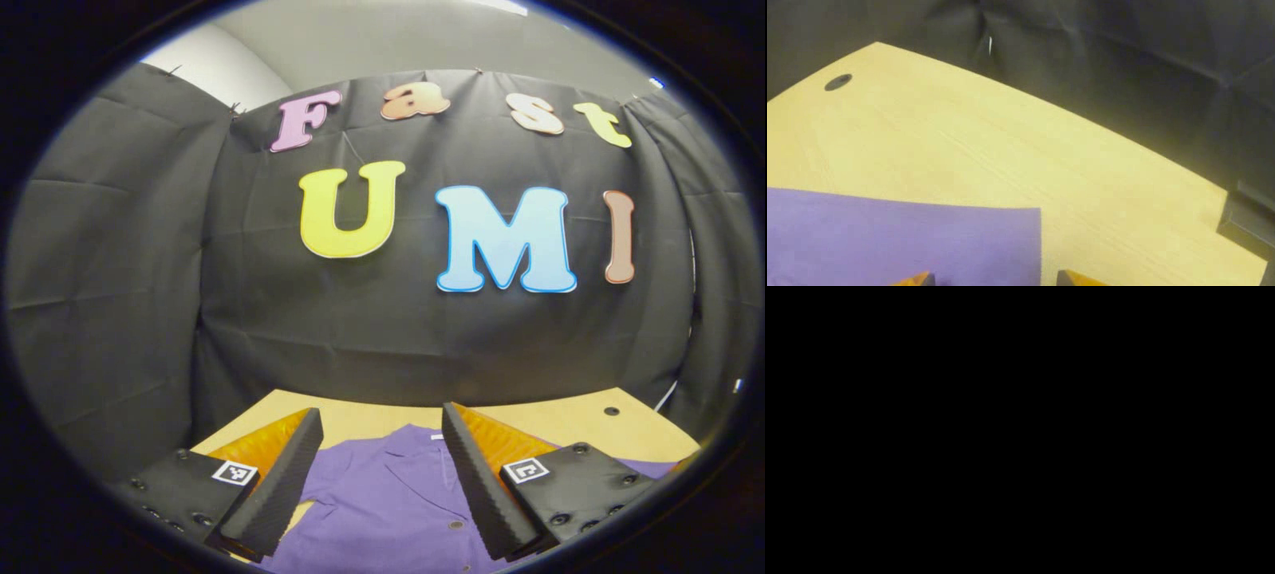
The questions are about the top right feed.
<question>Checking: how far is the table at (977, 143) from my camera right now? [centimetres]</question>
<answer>about 24.7cm</answer>
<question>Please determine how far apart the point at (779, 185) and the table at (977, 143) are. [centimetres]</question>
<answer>about 23.4cm</answer>
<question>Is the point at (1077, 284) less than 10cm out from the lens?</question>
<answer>no</answer>
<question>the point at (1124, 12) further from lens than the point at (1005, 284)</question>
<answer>yes</answer>
